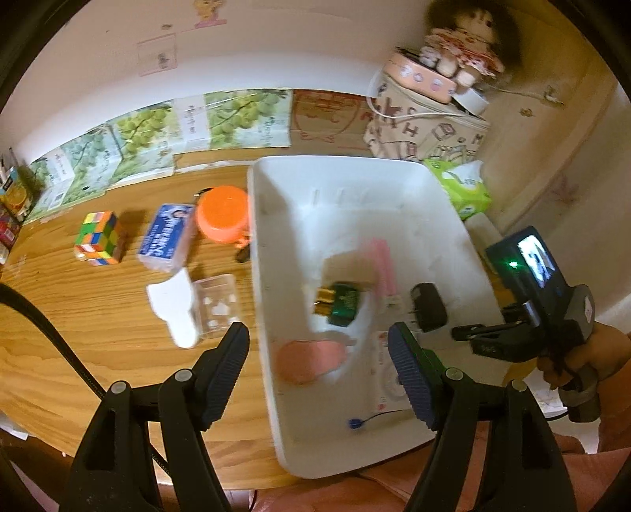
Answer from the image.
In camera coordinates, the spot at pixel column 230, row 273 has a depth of 28.2 cm.
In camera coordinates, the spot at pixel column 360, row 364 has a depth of 24.8 cm.
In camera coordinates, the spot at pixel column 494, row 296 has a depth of 21.3 cm.
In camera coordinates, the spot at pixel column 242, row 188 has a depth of 35.4 cm.
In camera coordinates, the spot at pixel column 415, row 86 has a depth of 27.8 cm.
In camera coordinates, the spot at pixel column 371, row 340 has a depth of 25.6 cm.
